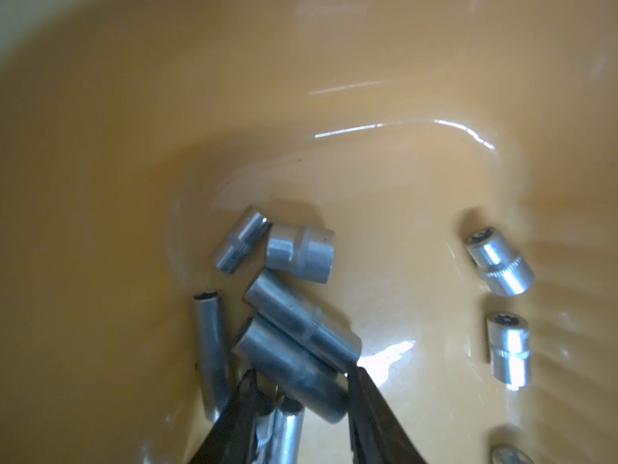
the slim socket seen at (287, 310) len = 4.6 cm
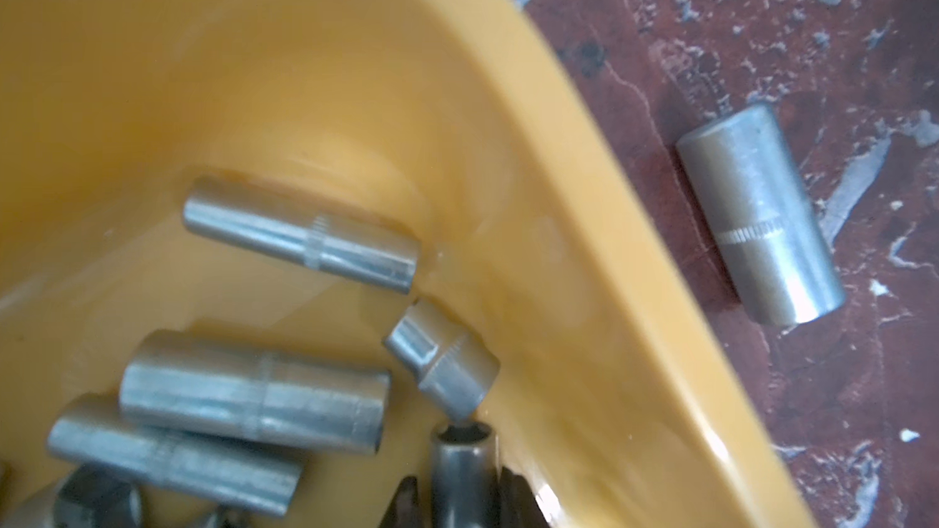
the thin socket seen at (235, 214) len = 4.6 cm
